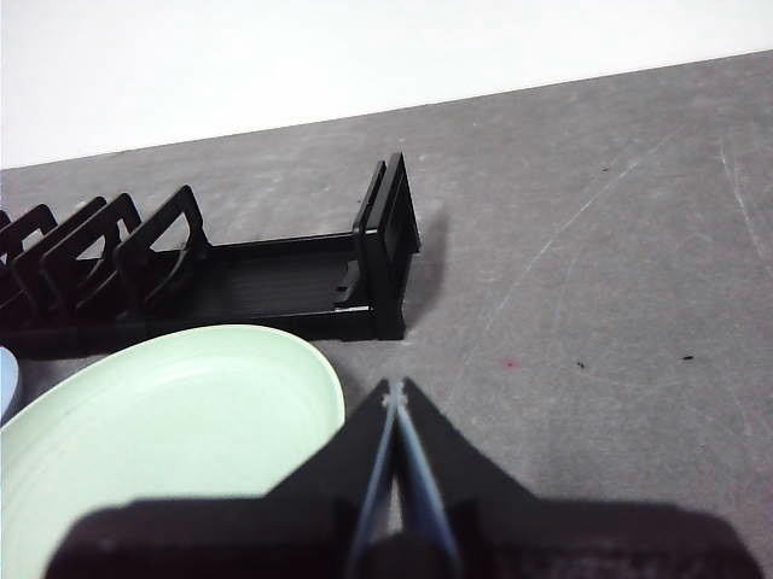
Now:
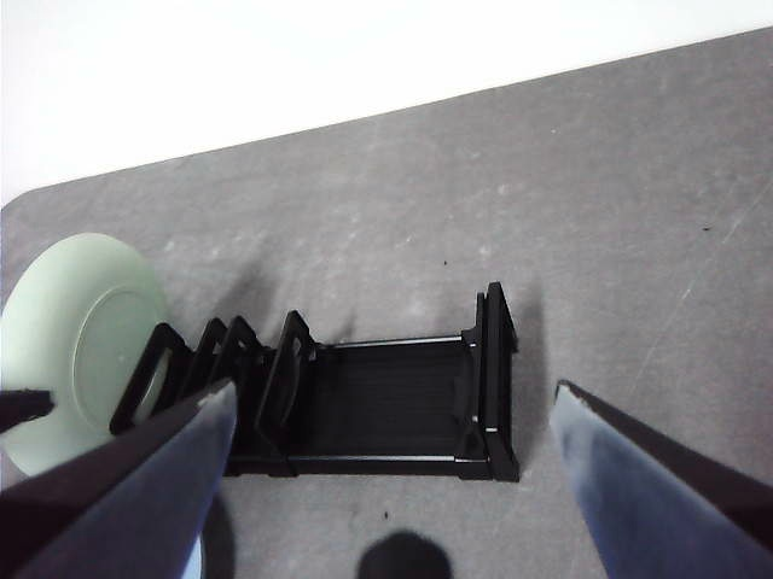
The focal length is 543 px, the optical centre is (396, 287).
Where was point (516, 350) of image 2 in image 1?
[418, 251]
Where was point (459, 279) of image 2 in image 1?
hidden
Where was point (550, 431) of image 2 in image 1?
[441, 301]
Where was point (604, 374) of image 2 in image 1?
[502, 260]
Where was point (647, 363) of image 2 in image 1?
[545, 251]
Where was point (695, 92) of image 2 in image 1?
[599, 99]
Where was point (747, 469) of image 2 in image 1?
[639, 313]
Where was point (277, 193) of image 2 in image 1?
[204, 168]
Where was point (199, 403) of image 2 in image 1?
on the gripper
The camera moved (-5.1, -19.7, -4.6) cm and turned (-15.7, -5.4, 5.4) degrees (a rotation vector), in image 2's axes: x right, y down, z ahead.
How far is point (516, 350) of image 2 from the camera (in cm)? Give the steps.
Same point in image 1: (418, 251)
Lens distortion: small
Without the rotation = (418, 251) rotated by (15.7, 5.4, -5.4) degrees = (462, 89)
Shift in y = 89 − 350 = -261 px
Pixels from centre = 89 − 287 = -198 px
Depth = (focal length × move down − pixels from centre × move ahead) ÷ shift = (543 × (-19.7) − (-198) × (-4.6)) ÷ (-261) = (-10697.1 − 910.8) ÷ (-261) = -11607.9 ÷ (-261) = 44.5 cm
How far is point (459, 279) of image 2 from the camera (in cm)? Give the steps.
Same point in image 1: hidden, so can't triangulate
Depth ≈ 51.5 cm
